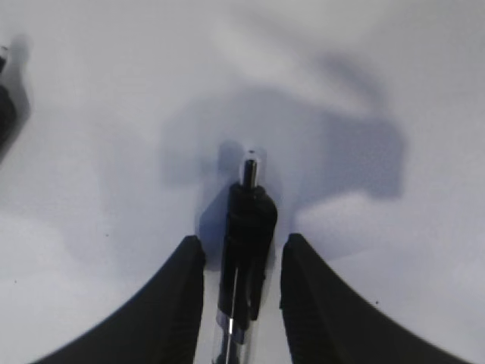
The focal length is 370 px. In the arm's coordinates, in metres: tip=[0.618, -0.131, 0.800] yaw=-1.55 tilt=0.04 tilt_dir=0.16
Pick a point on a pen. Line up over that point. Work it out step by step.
Pen: pixel (243, 251)
Spot straight below the gripper: (240, 245)
Offset right in the picture: about 0.001 m
Offset up in the picture: about 0.001 m
Picture right, in the arm's axes = (cos(yaw), sin(yaw)) = (cos(-1.55), sin(-1.55)) = (0.021, -1.000)
Picture up, in the arm's axes = (-sin(yaw), cos(yaw)) = (1.000, 0.021)
Move = offset right * picture right + offset up * picture up = 0.001 * (0.021, -1.000) + 0.001 * (1.000, 0.021) = (0.001, -0.001) m
Target = tip + move = (0.618, -0.131) + (0.001, -0.001) = (0.619, -0.132) m
Distance to move = sqrt(0.001^2 + (-0.001)^2) = 0.001 m
Lined up already (within 0.02 m)? 0.001 < 0.02, so yes
